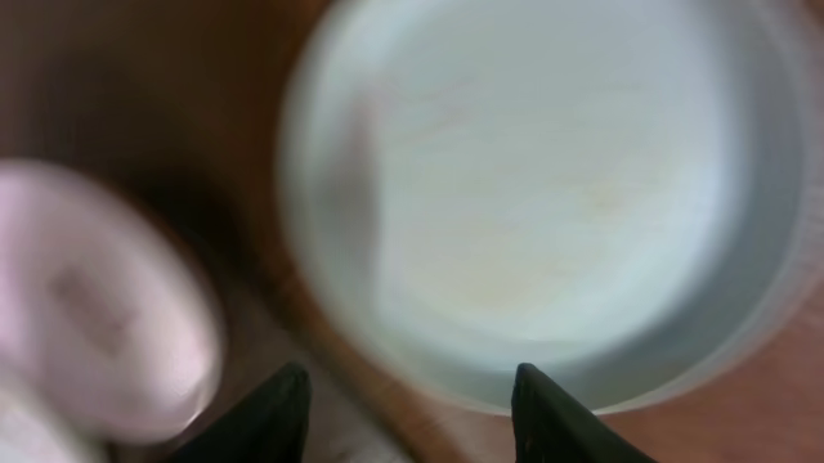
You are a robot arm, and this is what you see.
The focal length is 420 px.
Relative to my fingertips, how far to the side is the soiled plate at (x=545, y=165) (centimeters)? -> 5.5 right
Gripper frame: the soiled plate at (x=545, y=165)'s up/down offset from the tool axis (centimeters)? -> 2.5 up
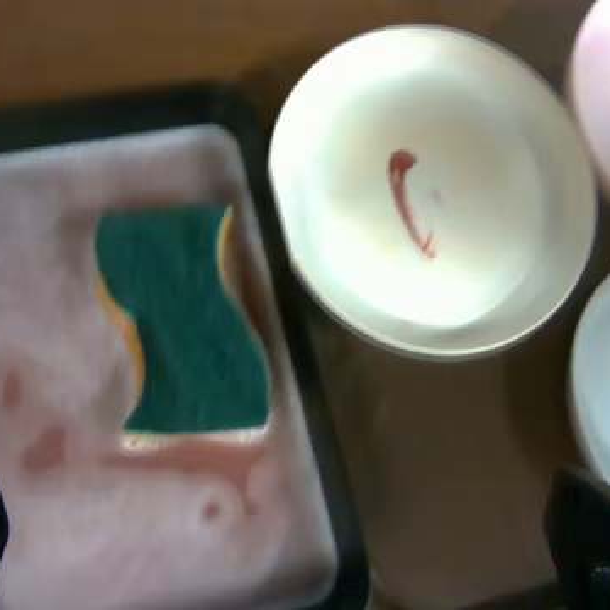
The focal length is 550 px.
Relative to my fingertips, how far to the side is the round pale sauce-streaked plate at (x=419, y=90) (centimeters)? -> 8.3 right
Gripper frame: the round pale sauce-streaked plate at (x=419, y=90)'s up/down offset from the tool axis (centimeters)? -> 4.4 up
